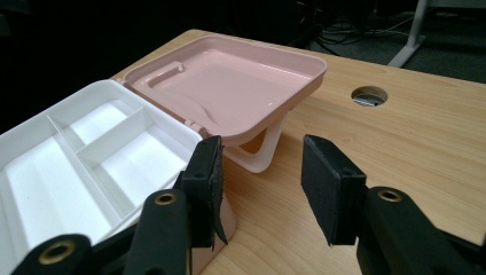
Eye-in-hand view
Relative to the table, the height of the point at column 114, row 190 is 10 cm.
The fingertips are 17 cm off the table.
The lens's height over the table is 26 cm.
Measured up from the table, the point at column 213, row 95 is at 9 cm.
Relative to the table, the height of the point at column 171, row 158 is 10 cm.
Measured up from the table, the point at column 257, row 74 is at 9 cm.
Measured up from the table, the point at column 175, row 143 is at 10 cm.
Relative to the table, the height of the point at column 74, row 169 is 10 cm.
